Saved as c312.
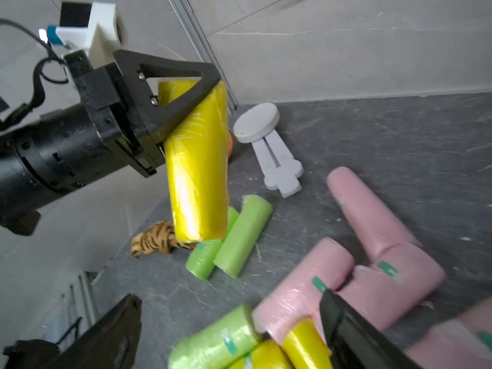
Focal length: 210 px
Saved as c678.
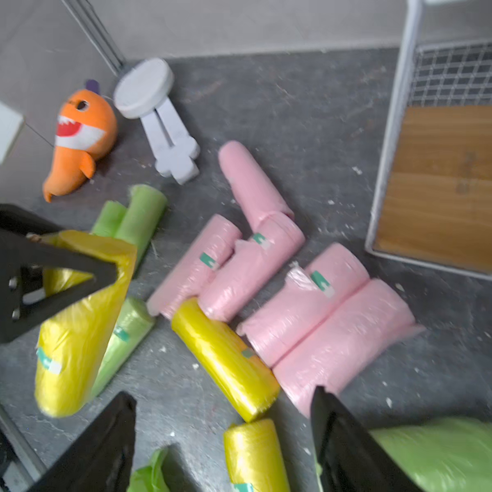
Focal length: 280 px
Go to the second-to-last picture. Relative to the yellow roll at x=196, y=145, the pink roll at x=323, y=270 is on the right in the image.
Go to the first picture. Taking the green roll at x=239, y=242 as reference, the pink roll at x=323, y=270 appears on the right side in the photo.
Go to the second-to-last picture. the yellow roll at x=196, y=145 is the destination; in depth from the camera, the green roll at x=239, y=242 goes closer
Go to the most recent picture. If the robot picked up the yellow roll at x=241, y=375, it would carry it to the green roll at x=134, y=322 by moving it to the left in the frame.
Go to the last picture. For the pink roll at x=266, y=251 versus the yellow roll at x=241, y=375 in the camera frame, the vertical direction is up.
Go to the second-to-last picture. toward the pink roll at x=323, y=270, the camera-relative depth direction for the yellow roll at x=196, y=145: farther
